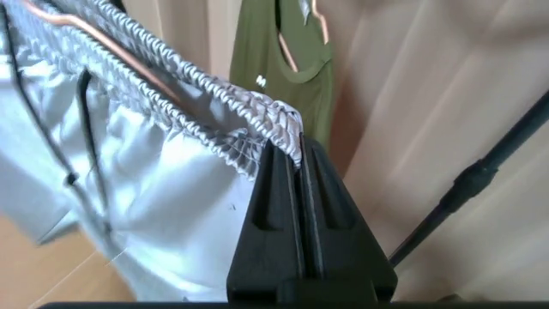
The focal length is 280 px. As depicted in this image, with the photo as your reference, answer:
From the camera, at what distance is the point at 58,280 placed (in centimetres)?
91.5

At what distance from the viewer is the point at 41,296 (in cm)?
88.1
